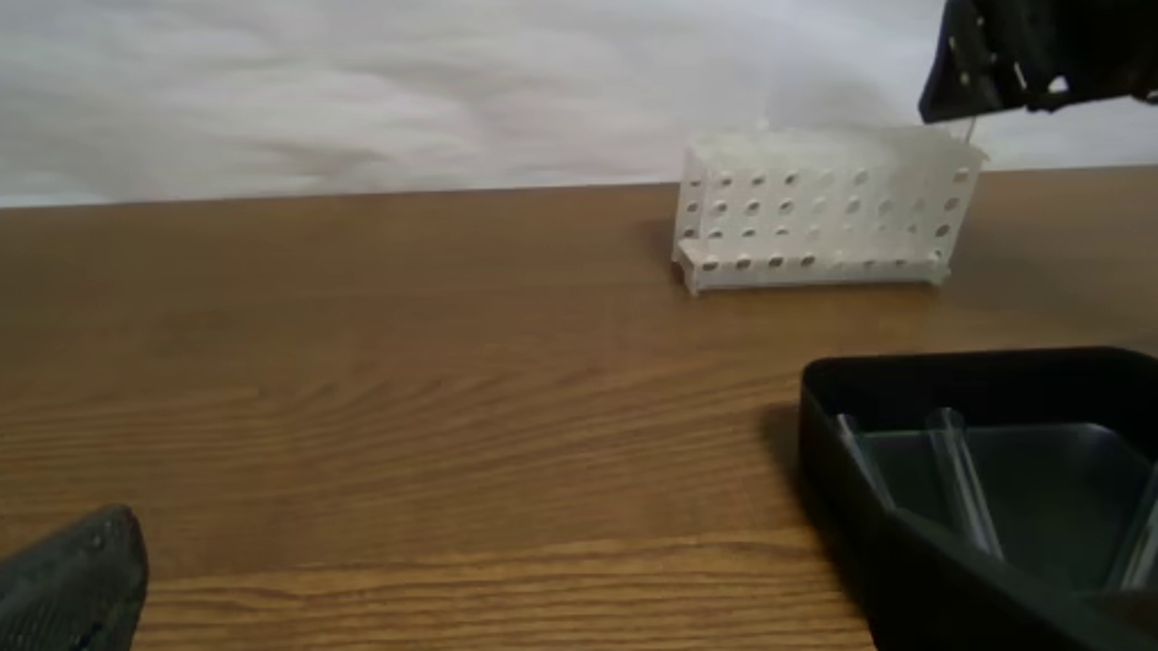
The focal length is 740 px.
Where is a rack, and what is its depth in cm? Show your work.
Location: (822, 212)
Edge pixels: (677, 214), (970, 200)
Size in pixels = √((970 - 677)² + (214 - 200)²) = 293 px
Physical size ≈ 19.1 cm
Distance from the camera = focal length × physical size / size in pixels = 740 × 19.1 / 293 = 48.2 cm
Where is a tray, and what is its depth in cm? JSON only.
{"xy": [924, 551], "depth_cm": 8.4}
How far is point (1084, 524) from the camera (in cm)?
31.7
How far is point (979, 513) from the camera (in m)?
0.322
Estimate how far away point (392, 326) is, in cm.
45.6
